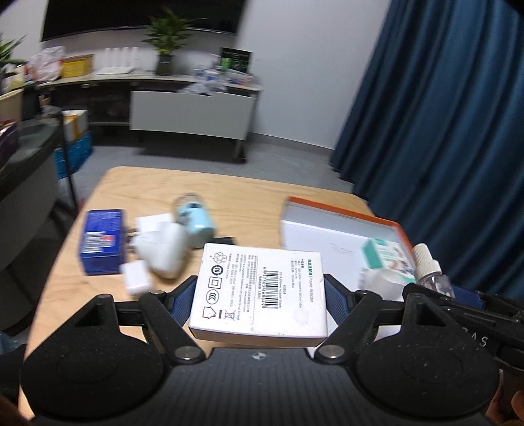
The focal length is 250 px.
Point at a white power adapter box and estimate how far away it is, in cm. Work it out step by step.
Location: (260, 292)
Edge pixels: (195, 292), (326, 303)
Size in the image = sqrt((326 - 195)**2 + (303 - 292)**2) = 131 px
Real size ~ 6.7 cm
Depth = focal length * real size / size in the image = 250 * 6.7 / 131 = 12.8 cm
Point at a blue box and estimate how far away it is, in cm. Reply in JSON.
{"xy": [100, 241], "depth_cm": 24.0}
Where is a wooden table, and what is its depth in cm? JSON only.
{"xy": [138, 183], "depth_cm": 39.3}
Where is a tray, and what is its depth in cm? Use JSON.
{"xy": [341, 213], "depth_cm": 39.5}
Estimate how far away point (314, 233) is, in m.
0.400
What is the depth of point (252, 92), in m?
1.124
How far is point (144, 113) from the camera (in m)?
0.978
